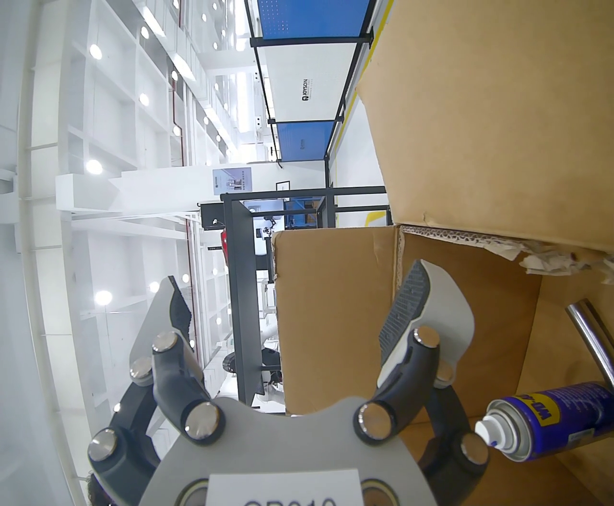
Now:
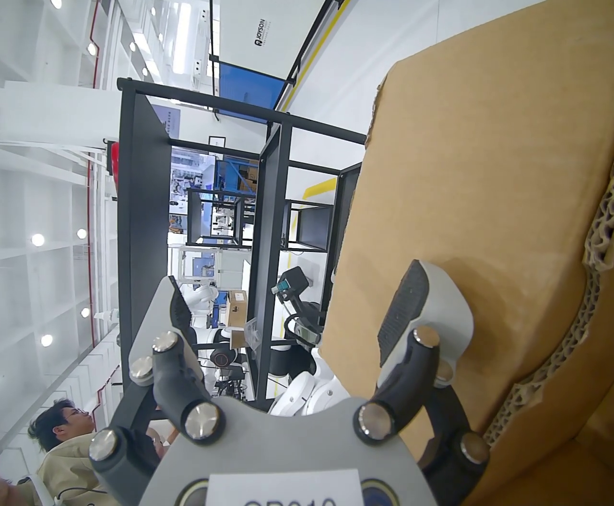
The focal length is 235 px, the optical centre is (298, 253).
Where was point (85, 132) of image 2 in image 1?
[183, 199]
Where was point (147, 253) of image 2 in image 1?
[246, 298]
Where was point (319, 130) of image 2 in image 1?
[355, 192]
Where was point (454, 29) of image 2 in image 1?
hidden
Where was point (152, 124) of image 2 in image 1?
[240, 209]
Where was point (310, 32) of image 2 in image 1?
[346, 76]
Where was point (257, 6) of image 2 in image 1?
[299, 68]
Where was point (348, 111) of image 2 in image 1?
hidden
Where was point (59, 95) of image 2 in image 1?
[161, 173]
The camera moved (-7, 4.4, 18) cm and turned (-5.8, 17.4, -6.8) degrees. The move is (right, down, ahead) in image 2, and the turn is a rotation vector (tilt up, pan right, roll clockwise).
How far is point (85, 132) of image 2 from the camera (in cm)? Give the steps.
In image 1: (183, 199)
Lens distortion: too large to triangulate
Depth ~ 297.7 cm
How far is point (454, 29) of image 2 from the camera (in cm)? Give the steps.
In image 1: hidden, so can't triangulate
Depth ~ 89.4 cm
